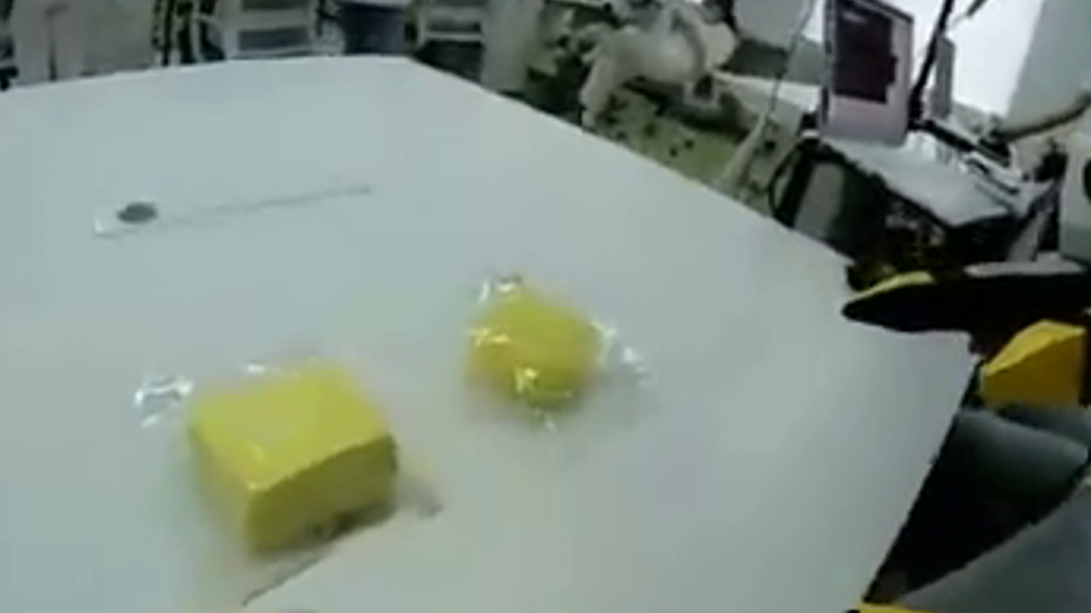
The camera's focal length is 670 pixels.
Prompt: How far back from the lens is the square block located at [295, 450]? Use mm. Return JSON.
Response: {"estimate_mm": 276}

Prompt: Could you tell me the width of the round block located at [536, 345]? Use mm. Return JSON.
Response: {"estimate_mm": 87}

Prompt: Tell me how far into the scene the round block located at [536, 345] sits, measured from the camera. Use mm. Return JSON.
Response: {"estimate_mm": 409}

